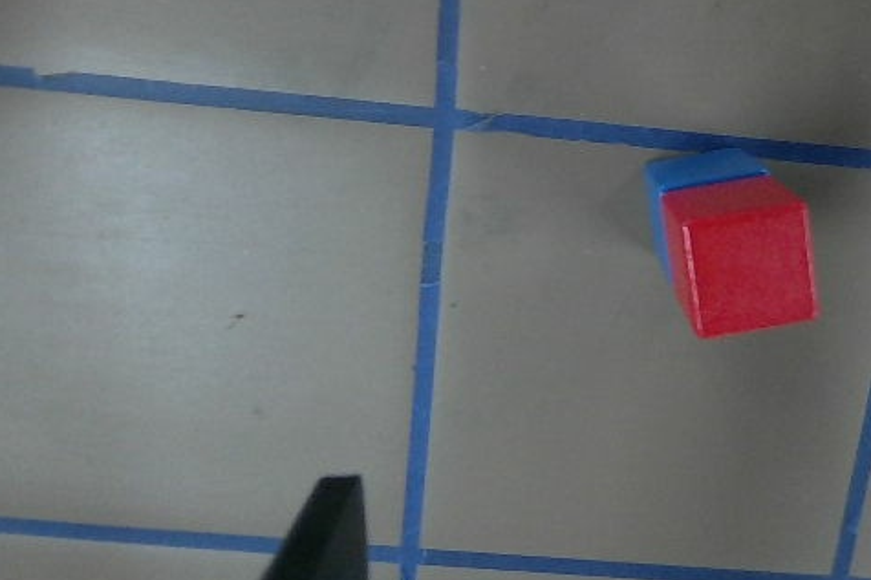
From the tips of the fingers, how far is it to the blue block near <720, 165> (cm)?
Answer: The fingertips are 24.2 cm from the blue block near <720, 165>.
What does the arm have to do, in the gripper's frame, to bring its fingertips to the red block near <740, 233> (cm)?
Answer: 5.8 cm to the right, 2.0 cm up and 16.9 cm forward to reach the red block near <740, 233>.
